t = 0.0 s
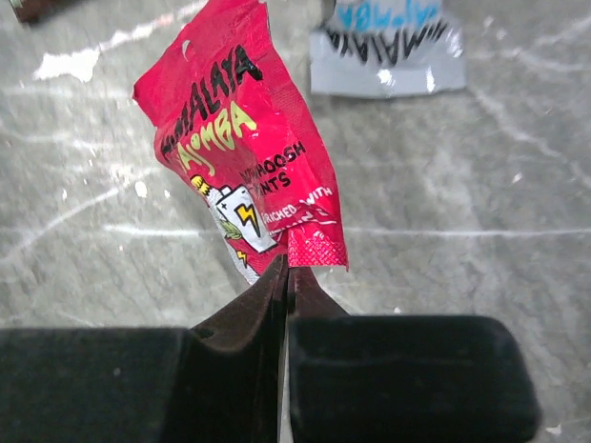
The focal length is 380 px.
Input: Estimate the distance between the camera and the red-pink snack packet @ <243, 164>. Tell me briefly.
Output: Close to 5.0 inches.
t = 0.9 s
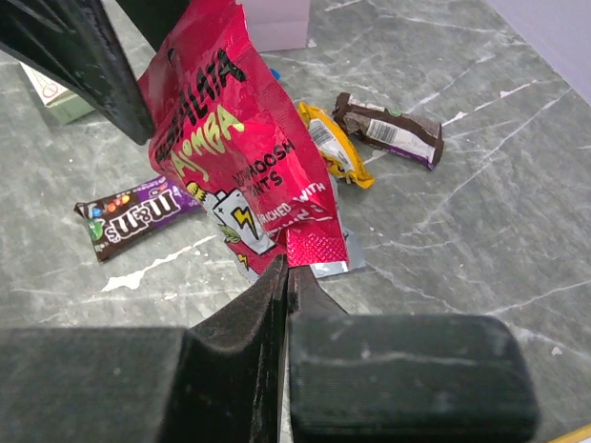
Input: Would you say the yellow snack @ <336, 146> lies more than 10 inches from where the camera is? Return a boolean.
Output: true
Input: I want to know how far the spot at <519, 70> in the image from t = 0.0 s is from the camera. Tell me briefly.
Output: About 8.5 inches.
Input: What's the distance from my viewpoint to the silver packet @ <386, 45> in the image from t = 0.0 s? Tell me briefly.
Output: Approximately 7.9 inches.
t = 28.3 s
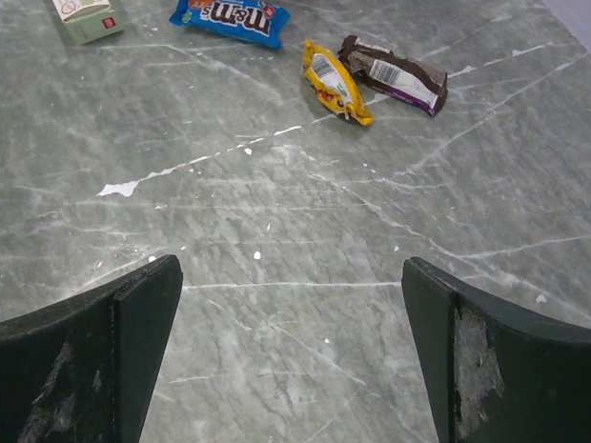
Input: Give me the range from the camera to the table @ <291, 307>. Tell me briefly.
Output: Roughly 13.1 inches from the viewpoint.
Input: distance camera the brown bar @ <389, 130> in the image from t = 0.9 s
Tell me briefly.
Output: Maybe 15.7 inches.
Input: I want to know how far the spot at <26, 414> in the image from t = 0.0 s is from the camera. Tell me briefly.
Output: 1.2 inches from the camera.
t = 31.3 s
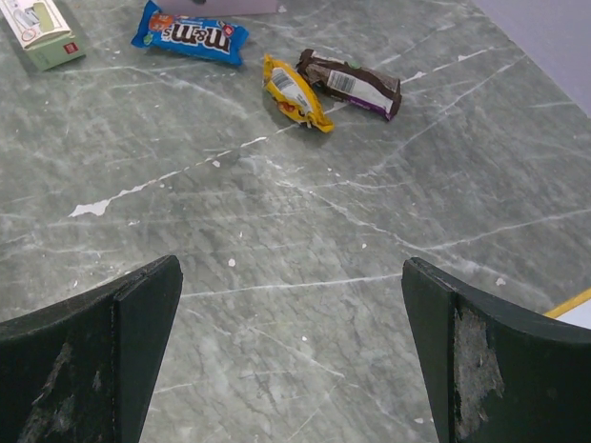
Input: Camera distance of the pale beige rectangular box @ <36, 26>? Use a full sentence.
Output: The camera is 16.5 inches from the pale beige rectangular box @ <36, 26>.
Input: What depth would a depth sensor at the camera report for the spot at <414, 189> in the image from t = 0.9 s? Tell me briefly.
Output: Depth: 15.9 inches.
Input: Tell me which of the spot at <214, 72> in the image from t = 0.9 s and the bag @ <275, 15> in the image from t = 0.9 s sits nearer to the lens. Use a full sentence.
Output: That would be the spot at <214, 72> in the image from t = 0.9 s.
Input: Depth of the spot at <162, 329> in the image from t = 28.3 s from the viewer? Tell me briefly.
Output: Roughly 5.1 inches from the viewpoint.
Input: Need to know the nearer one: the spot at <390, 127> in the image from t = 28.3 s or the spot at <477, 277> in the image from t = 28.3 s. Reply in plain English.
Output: The spot at <477, 277> in the image from t = 28.3 s, by the look of it.
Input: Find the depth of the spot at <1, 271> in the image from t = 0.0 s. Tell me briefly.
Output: Looks like 9.1 inches.
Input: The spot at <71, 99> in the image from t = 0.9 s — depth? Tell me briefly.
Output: The depth is 15.5 inches.
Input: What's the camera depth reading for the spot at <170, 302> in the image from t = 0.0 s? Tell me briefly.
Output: Around 9.1 inches.
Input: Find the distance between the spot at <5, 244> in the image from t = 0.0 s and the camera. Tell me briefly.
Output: I'd estimate 9.1 inches.
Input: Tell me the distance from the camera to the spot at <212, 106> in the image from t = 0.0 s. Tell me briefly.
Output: It's 4.9 inches away.
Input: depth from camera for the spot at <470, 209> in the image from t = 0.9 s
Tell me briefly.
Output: Estimated at 15.7 inches.
